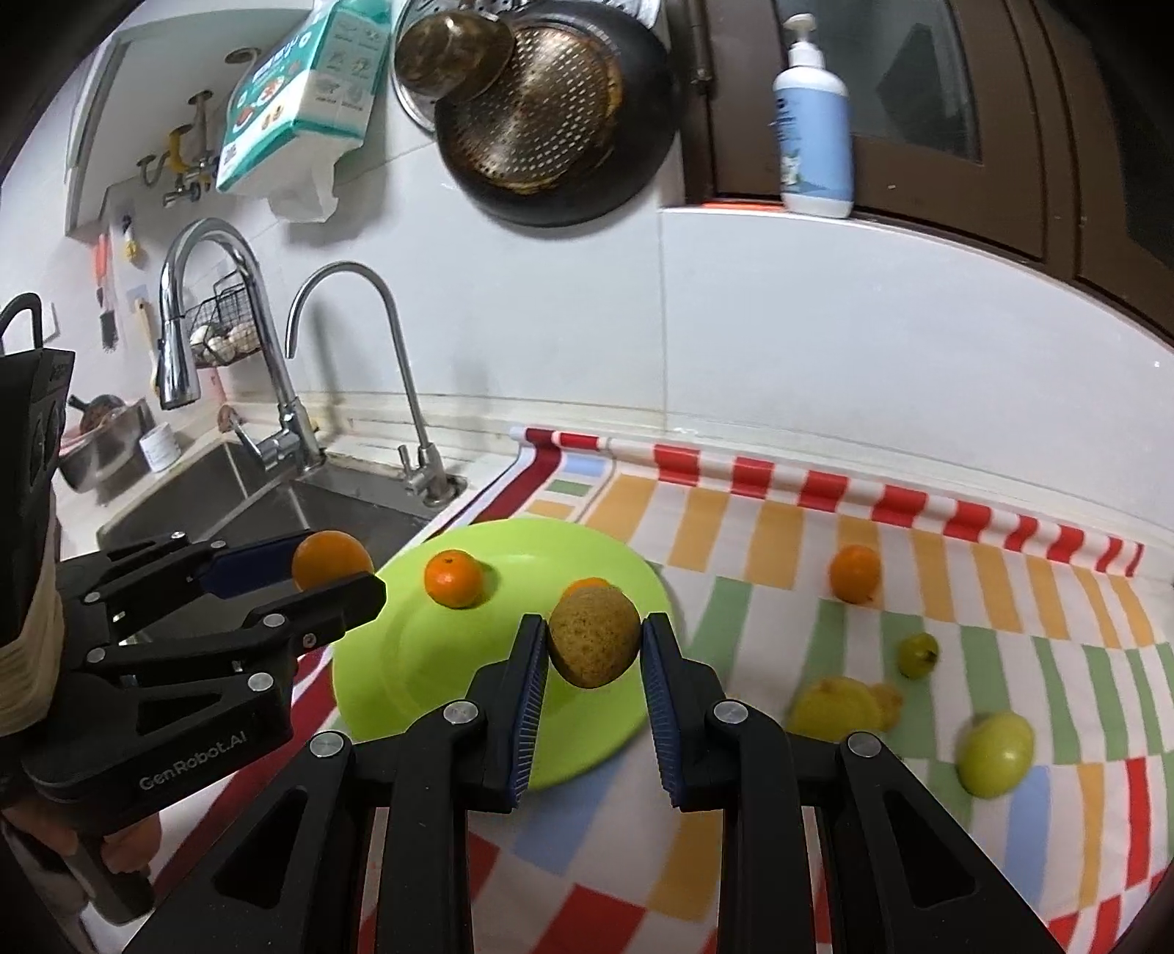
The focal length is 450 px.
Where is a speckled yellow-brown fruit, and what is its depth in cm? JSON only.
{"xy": [593, 621], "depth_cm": 11.1}
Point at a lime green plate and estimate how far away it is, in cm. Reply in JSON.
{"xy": [409, 660], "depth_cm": 26.4}
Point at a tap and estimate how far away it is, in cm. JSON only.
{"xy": [425, 478], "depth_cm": 43.2}
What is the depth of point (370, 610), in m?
0.146
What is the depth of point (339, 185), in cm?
38.8
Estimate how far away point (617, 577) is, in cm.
30.4
